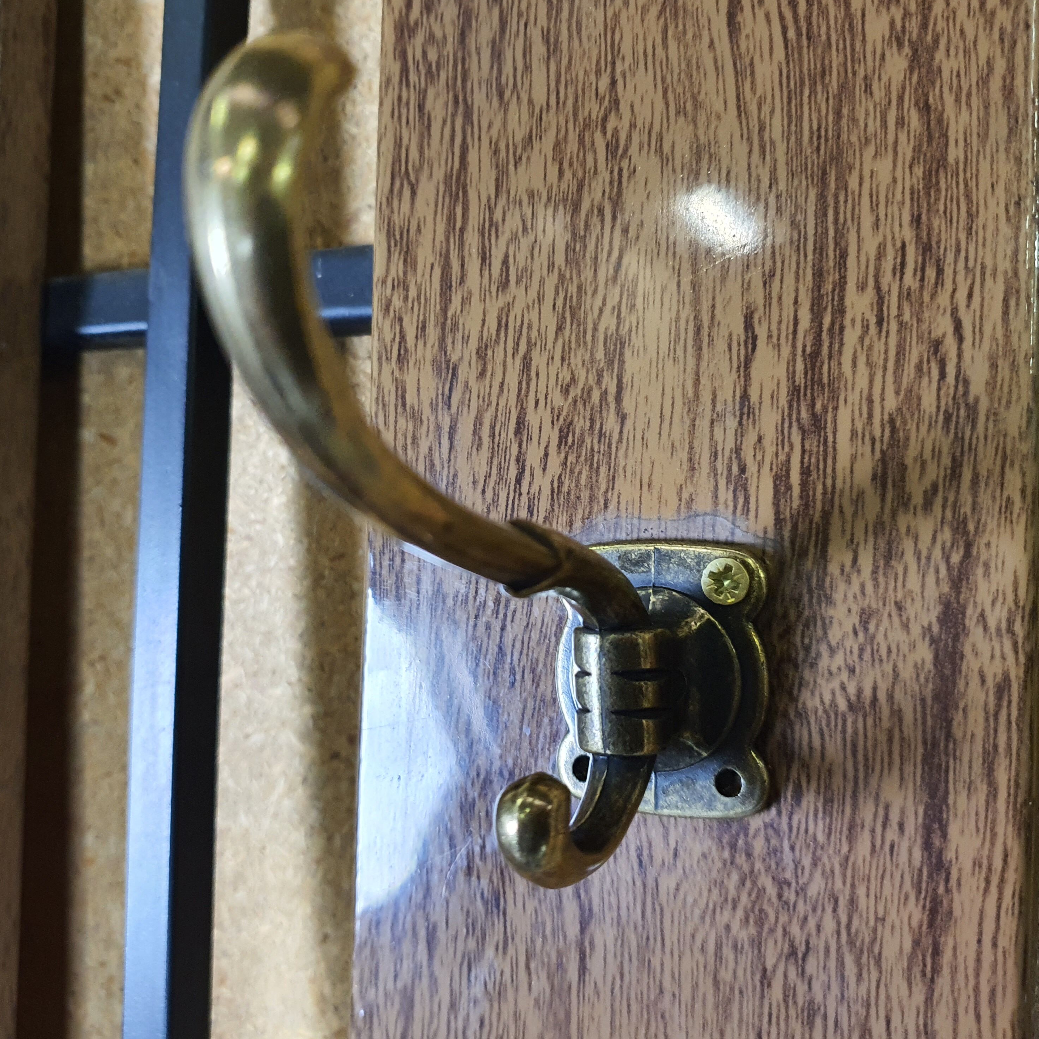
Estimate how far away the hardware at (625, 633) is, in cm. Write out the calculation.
Endpoints: (261, 38), (691, 817)
Real size ≈ 10.2 cm
Apparent size = √((691 − 261)² + (817 − 38)²) = 890 px
Focal length ≈ 1070 px
Distance = focal length × real size / apparent size = 1070 × 10.2 / 890 = 12.3 cm
